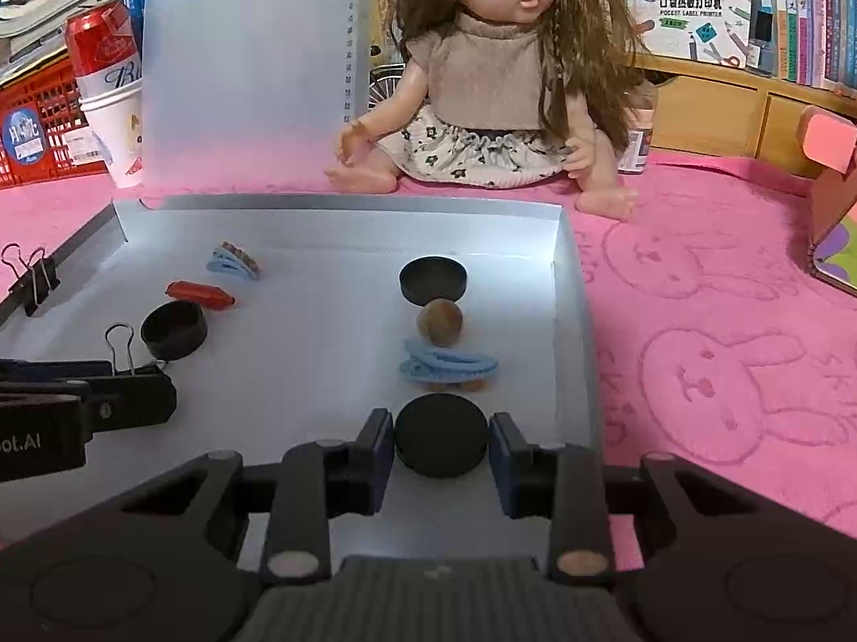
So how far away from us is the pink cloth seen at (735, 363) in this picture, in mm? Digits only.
203

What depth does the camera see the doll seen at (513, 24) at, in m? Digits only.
0.291

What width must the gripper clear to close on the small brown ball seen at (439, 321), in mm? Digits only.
20

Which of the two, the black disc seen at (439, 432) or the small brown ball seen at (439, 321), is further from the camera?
small brown ball

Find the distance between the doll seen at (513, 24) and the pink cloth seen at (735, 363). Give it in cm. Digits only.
24.9

